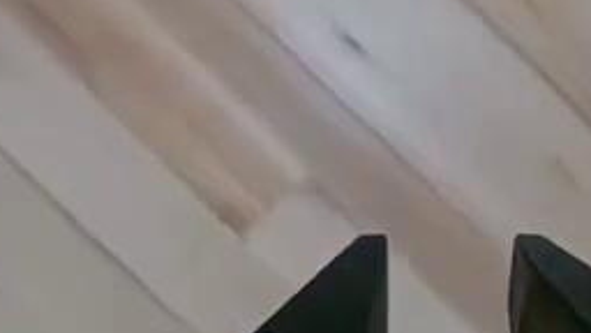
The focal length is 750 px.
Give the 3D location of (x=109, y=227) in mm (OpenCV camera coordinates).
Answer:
(-82, 27, 350)

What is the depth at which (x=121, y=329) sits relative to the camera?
0.346 metres

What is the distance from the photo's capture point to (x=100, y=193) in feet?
1.152

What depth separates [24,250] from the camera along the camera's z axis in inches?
13.71

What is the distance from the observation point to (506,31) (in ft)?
1.184

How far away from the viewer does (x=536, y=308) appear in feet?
0.286

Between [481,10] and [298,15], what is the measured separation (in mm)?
90

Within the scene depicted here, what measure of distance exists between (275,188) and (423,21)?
10.8 centimetres

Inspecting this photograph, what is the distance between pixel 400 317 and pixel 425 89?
109mm

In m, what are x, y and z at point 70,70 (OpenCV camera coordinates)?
(-0.102, -0.044, 0.355)

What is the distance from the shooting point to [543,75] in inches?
14.15

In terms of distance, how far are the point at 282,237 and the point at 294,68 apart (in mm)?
80

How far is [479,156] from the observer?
1.167 feet

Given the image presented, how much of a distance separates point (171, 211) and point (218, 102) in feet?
0.177

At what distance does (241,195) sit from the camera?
1.155ft

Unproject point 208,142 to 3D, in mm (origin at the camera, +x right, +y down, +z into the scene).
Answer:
(-39, -12, 354)

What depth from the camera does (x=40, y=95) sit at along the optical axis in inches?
13.95

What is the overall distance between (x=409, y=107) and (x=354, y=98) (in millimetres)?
27
